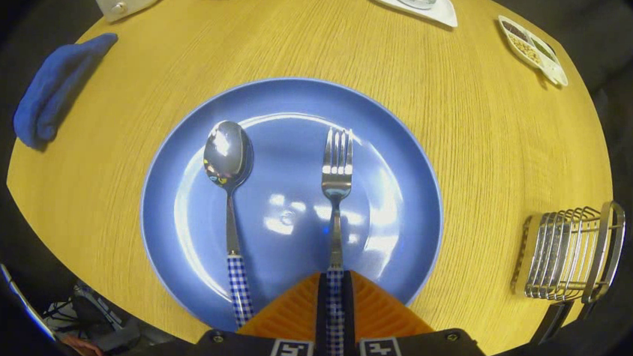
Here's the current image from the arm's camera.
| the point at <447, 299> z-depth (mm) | 160 |
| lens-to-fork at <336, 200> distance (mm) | 167 |
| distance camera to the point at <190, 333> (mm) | 137 |
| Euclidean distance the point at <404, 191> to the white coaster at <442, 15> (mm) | 313 |
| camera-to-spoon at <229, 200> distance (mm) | 161 |
